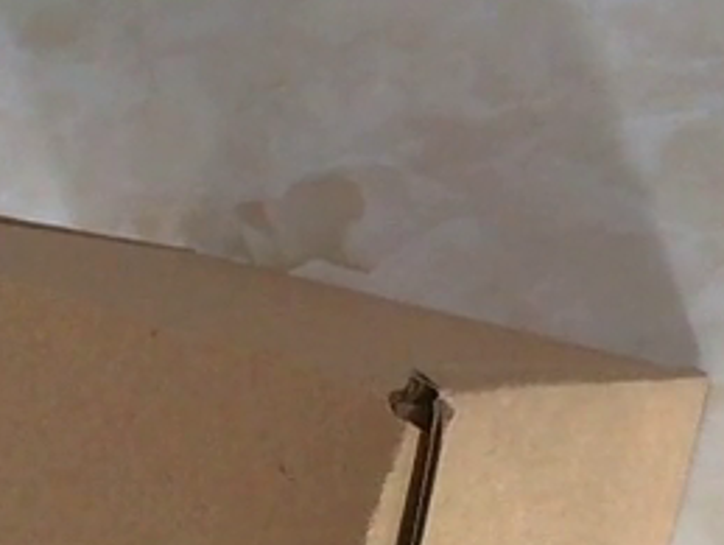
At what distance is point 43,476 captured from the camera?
13.3cm

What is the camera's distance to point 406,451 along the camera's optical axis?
0.379ft

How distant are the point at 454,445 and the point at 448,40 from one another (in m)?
0.185

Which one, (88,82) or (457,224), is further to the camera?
(88,82)

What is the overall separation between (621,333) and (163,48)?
6.38 inches

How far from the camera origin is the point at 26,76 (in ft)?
1.166

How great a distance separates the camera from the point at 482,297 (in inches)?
10.91

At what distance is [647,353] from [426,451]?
15.0 cm

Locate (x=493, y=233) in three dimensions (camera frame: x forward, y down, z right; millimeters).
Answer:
(277, -10, 33)

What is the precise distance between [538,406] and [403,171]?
0.153 meters

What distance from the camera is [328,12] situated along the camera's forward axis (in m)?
0.305

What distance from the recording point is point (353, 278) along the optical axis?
0.294m

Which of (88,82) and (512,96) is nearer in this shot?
(512,96)

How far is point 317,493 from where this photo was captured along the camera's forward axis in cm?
11.7

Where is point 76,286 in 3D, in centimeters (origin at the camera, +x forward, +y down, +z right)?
(14.7, 0.2, -3.7)

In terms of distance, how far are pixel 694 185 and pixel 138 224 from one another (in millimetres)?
163

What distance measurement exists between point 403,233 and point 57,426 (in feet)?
0.539

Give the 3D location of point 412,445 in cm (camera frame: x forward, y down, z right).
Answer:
(11.6, 1.8, 0.5)

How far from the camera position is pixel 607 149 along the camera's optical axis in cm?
26.5

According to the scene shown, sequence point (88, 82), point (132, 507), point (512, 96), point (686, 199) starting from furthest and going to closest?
point (88, 82)
point (512, 96)
point (686, 199)
point (132, 507)

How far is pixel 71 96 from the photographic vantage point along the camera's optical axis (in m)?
0.346

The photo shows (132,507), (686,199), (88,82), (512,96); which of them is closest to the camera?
(132,507)

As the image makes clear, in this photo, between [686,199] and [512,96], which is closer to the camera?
[686,199]
